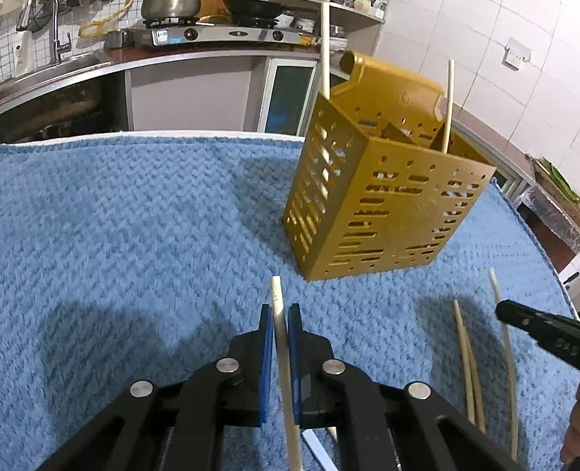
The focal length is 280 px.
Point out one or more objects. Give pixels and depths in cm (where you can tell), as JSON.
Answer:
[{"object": "gold holder", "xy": [383, 193], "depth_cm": 17.0}, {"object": "blue cloth", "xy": [101, 238], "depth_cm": 20.2}, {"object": "chopstick", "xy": [287, 390]}]

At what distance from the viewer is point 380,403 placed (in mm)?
61

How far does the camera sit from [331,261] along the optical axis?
0.698ft

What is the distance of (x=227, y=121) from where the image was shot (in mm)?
1171

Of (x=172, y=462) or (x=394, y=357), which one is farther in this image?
(x=394, y=357)

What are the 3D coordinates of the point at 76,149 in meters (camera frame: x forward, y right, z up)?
(0.279, -0.287, 0.120)

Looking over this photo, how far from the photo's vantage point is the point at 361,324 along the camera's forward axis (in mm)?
207

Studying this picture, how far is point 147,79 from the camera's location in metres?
0.751

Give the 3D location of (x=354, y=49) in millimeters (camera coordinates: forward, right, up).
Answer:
(1533, 445, 1264)

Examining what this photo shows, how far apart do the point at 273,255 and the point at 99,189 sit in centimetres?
20.1

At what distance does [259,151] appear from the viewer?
13.59 inches

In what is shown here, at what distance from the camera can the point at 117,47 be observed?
0.833 m

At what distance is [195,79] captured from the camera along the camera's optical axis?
901 millimetres

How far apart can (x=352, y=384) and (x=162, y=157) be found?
0.316 metres

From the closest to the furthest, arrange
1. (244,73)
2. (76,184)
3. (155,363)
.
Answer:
(155,363)
(76,184)
(244,73)

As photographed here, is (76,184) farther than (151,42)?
No

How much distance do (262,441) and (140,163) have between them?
0.304 m

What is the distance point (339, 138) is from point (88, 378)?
0.739 feet
